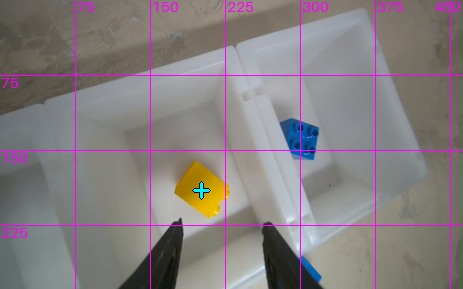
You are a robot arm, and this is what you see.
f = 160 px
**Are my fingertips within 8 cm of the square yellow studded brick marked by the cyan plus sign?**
yes

